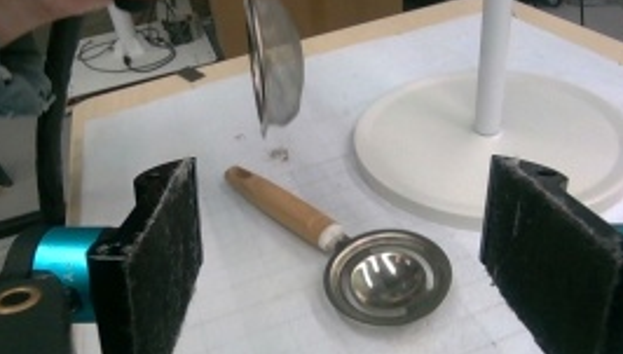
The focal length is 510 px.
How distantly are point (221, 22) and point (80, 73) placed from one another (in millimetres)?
671

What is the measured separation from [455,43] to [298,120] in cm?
22.2

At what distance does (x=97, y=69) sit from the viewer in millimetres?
2112

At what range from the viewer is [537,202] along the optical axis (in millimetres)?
85

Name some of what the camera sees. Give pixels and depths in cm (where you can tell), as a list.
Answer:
- small mesh strainer (272, 59)
- wooden handle (282, 209): 34.9 cm

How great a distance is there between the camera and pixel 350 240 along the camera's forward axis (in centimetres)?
32.1

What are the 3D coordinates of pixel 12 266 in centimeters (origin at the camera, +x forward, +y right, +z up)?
(7.4, -4.5, -1.3)

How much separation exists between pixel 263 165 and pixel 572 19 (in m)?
2.24

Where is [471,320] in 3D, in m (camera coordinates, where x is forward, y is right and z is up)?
(0.279, 0.087, -0.077)

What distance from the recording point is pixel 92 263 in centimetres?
6.9

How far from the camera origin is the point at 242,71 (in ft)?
1.97

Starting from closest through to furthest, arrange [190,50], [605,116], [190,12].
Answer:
[605,116] < [190,50] < [190,12]

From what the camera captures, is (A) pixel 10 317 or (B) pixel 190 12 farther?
(B) pixel 190 12

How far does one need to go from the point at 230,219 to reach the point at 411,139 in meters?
0.15

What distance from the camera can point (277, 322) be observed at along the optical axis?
29.3cm

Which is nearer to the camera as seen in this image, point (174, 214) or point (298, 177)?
point (174, 214)

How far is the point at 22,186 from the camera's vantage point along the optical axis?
1646 mm

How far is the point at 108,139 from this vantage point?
1.630ft
